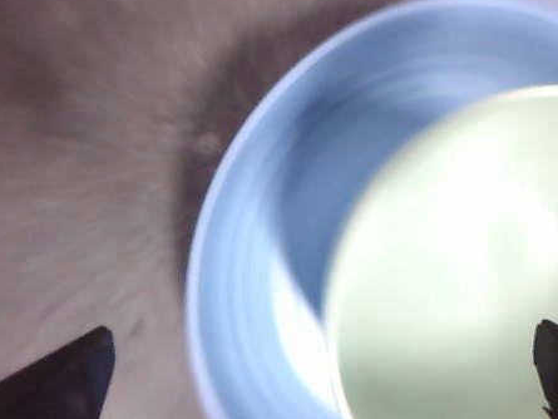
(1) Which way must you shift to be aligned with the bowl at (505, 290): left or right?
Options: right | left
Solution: right
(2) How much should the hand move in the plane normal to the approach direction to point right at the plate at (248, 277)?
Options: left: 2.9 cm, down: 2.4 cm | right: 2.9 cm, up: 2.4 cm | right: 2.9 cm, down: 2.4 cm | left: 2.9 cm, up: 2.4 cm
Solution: left: 2.9 cm, down: 2.4 cm
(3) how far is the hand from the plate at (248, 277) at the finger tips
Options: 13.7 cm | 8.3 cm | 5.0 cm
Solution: 8.3 cm
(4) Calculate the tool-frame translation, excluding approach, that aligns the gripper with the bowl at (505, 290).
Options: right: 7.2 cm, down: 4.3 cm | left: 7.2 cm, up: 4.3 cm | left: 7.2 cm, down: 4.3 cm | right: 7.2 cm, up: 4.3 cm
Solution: right: 7.2 cm, down: 4.3 cm
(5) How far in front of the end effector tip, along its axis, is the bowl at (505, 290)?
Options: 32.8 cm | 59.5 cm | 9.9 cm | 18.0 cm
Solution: 9.9 cm
